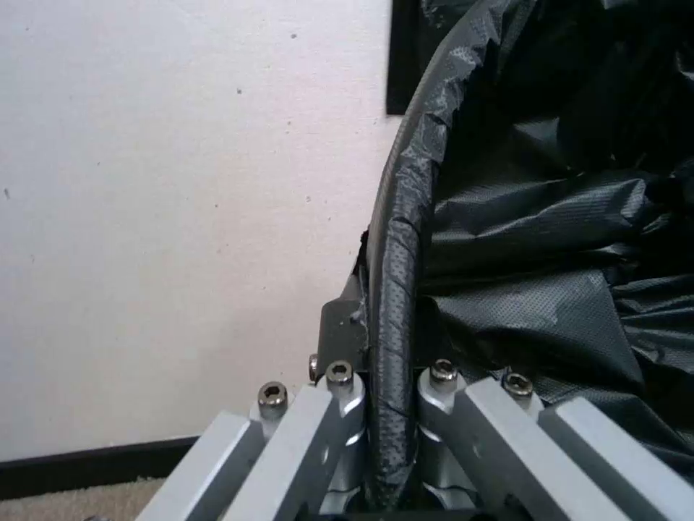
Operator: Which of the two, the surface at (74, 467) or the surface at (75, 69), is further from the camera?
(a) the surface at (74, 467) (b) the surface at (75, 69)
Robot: a
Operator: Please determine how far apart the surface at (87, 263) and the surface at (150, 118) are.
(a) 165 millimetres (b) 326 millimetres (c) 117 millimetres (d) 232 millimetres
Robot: a
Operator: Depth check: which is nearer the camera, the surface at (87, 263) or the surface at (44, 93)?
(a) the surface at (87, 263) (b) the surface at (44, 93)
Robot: b
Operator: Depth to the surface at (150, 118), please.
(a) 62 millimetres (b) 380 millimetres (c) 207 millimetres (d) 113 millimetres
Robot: b
